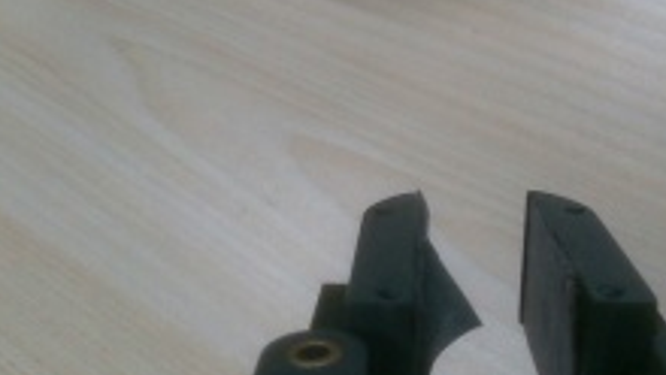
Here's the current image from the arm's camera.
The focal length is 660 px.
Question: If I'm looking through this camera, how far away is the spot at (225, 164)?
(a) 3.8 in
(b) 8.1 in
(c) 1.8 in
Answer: b

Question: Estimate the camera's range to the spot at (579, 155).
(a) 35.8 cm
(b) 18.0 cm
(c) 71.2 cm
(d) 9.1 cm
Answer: b

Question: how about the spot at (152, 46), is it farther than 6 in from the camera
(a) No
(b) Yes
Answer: b

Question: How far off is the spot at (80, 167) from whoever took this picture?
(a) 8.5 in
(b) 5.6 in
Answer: a

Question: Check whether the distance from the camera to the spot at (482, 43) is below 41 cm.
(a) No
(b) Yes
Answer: b

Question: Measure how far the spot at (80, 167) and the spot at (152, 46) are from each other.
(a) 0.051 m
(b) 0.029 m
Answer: a

